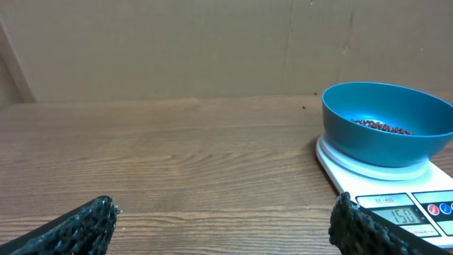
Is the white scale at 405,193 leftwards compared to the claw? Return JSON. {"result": false}
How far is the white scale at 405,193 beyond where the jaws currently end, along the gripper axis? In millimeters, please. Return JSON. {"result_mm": 149}
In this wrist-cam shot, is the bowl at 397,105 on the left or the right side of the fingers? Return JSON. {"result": "right"}
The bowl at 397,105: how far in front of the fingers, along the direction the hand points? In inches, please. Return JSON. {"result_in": 11.1}
